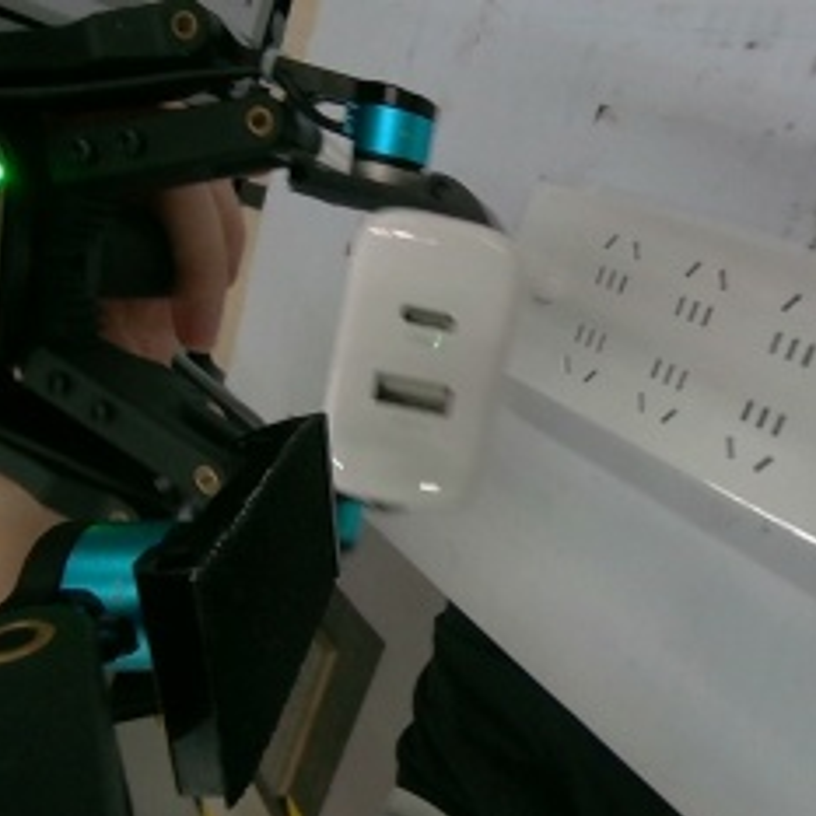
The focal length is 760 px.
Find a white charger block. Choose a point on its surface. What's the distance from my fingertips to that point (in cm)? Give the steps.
Where the fingertips would meet: at (573, 463), depth ~ 11.2 cm
White charger block: at (436, 425), depth ~ 14.8 cm
Ahead = object depth - fingertip depth = 14.8 - 11.2 = 3.6 cm
Right of the fingertips ~ -2.4 cm
Down from the fingertips ~ -0.5 cm
Straight-line distance = sqrt(ahead**2 + right**2 + down**2) = sqrt(3.6**2 + (-2.4)**2 + (-0.5)**2) = 4.4 cm
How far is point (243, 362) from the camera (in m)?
0.59
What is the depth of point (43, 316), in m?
0.15
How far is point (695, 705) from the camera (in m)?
0.30
